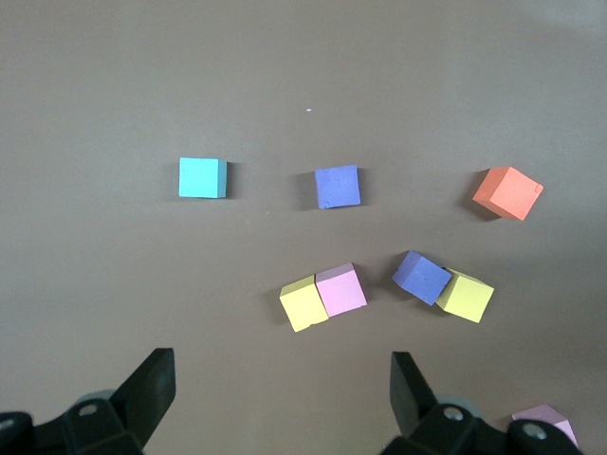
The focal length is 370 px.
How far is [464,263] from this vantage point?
625 millimetres

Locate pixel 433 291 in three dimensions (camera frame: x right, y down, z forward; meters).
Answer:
(0.198, 0.093, 0.571)

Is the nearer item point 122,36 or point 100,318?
point 122,36

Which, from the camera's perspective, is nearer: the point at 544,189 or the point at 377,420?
the point at 544,189

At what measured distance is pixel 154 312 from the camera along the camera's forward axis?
2.102ft

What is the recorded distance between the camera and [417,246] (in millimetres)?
623

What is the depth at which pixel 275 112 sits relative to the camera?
1.972ft

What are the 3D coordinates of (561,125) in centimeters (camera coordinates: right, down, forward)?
(41.8, -17.4, 59.8)

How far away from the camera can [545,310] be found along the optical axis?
63.2 centimetres

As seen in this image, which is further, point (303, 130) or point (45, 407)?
point (45, 407)

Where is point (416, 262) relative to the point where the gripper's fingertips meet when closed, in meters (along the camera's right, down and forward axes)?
(0.181, -0.015, 0.405)

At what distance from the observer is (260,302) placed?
0.637m

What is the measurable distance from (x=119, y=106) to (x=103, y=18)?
140 millimetres

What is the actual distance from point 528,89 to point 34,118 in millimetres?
815

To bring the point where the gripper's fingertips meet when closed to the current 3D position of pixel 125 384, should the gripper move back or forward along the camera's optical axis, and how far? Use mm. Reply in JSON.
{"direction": "back", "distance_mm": 45}

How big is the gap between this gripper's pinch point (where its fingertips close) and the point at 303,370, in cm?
51.9

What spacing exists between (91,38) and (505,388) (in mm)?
921

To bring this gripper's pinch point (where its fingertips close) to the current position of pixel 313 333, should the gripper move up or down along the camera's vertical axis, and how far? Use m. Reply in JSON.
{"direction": "down", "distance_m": 0.115}

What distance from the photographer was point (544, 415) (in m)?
0.627

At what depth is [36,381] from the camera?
0.657 metres

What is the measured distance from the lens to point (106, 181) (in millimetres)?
617

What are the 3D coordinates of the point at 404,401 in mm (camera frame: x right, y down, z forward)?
(35, 60, 129)

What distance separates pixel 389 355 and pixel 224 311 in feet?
0.983

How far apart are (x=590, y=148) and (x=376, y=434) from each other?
61.3 cm

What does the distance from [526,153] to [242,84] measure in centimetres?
48.2
